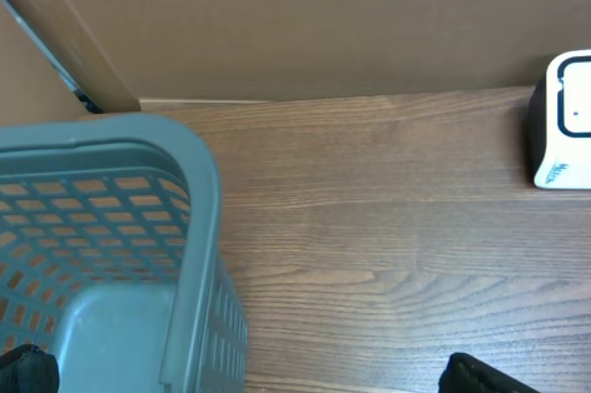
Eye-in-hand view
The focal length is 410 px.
Distance the end effector must still advance to draw even with the grey basket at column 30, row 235 in cm? Digits only.
27.6
Compute the lateral displacement of the grey basket from the center of the fingertips. [cm] Digits only. Count left as positive.
+20.6
